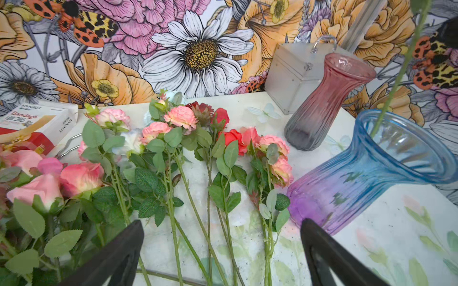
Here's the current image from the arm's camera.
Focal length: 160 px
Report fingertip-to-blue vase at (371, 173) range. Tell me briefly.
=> My estimate: 20 centimetres.
